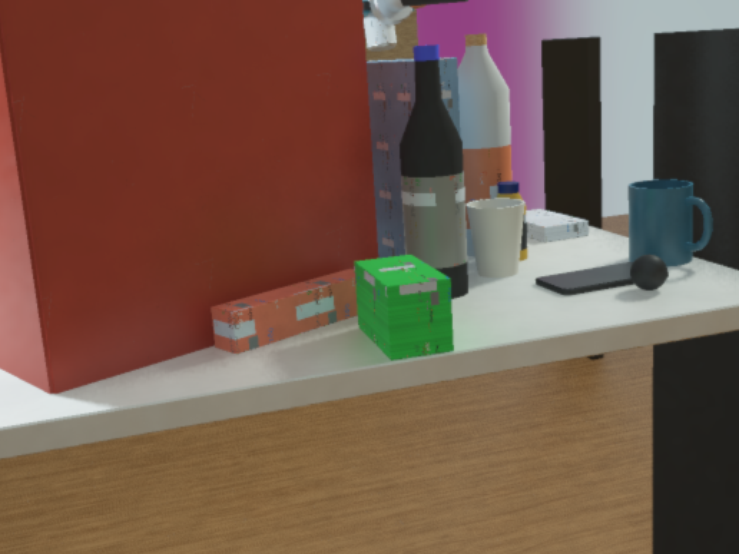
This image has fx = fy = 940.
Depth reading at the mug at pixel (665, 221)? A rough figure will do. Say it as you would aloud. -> Forty-eight inches.
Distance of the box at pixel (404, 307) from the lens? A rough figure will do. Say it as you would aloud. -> Thirty-six inches.
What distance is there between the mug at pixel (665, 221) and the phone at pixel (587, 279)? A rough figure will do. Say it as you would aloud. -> Six inches.
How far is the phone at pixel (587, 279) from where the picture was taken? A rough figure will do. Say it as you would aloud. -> Forty-six inches.
